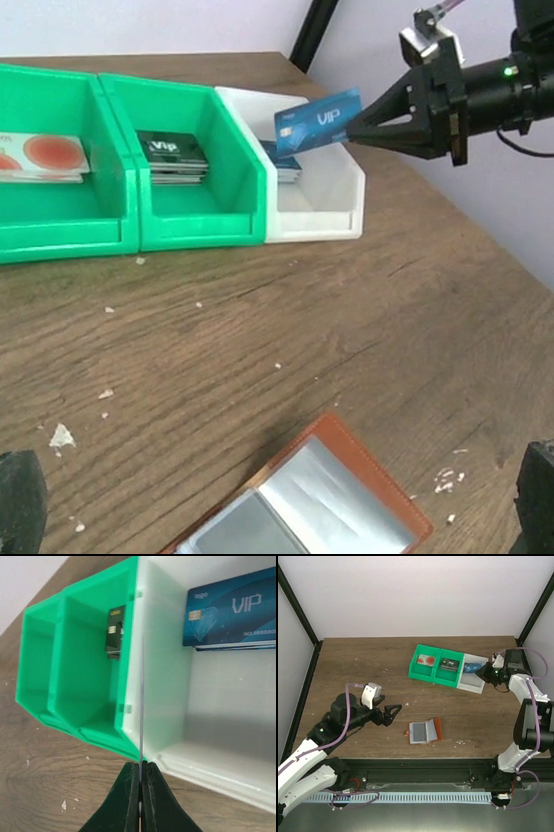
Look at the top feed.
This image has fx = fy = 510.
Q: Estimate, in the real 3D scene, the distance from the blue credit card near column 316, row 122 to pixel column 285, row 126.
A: 3.1 cm.
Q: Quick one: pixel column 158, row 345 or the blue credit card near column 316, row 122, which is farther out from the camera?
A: The blue credit card near column 316, row 122.
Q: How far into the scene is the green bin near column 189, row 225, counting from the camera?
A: 44.2 cm.
